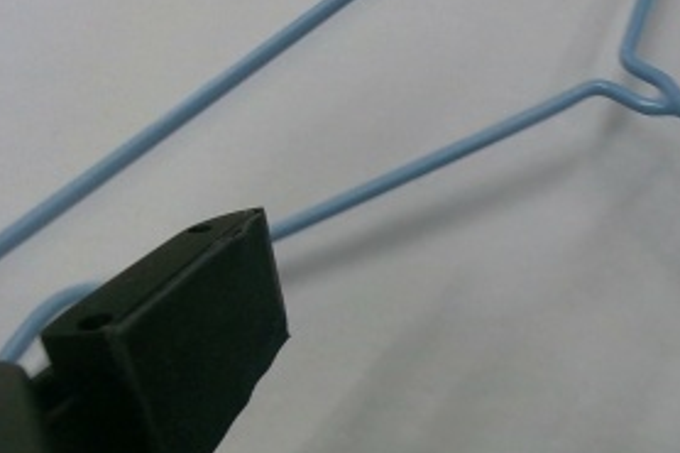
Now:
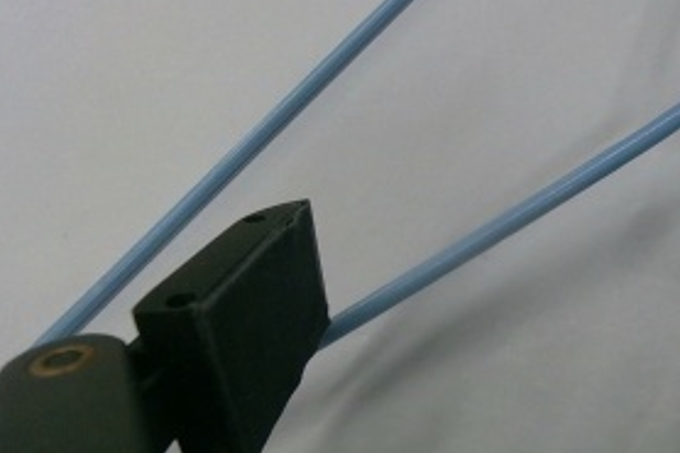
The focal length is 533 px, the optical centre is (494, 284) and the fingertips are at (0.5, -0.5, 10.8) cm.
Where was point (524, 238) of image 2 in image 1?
[453, 174]
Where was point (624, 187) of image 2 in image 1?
[537, 144]
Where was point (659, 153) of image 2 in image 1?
[564, 121]
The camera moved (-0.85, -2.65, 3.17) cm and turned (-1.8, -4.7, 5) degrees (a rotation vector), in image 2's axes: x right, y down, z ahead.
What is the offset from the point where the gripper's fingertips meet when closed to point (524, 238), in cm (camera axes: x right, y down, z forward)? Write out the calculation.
Same point in image 1: (453, 174)
Lens distortion: small
Corrected for the turn = (453, 174) rotated by (1.8, 4.7, -5) degrees = (486, 159)
Disparity in y = 159 - 238 = -79 px
Pixels from centre = 159 - 284 = -125 px
Depth = (focal length * move down - pixels from centre * move ahead) / disparity = (533 * (-2.65) - (-125) * 3.17) / (-79) = (-1412.45 - (-396.25)) / (-79) = -1016.2 / (-79) = 12.9 cm
Right of the camera = (x - centre x) * depth / focal length = (524 - 494) * 12.9 / 533 = 0.7 cm
Down from the camera = (y - centre y) * depth / focal length = (238 - 284) * 12.9 / 533 = -1.1 cm
From the fingertips = (right, down, depth) - fingertips = (0.7, -1.1, 12.9) - (0.5, -0.5, 10.8) = (0.2, -0.6, 2.1) cm
Between the fingers? no
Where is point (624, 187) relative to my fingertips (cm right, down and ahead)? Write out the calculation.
Same point in image 1: (537, 144)
Lens distortion: small
Corrected for the turn = (537, 144) rotated by (1.8, 4.7, -5) degrees = (569, 119)
Disparity in y = 119 - 187 = -68 px
Pixels from centre = 119 - 284 = -165 px
Depth = (focal length * move down - pixels from centre * move ahead) / disparity = (533 * (-2.65) - (-165) * 3.17) / (-68) = (-1412.45 - (-523.05)) / (-68) = -889.4 / (-68) = 13.1 cm
Right of the camera = (x - centre x) * depth / focal length = (624 - 494) * 13.1 / 533 = 3.2 cm
Down from the camera = (y - centre y) * depth / focal length = (187 - 284) * 13.1 / 533 = -2.4 cm
From the fingertips = (right, down, depth) - fingertips = (3.2, -2.4, 13.1) - (0.5, -0.5, 10.8) = (2.7, -1.9, 2.3) cm
Between the fingers? no
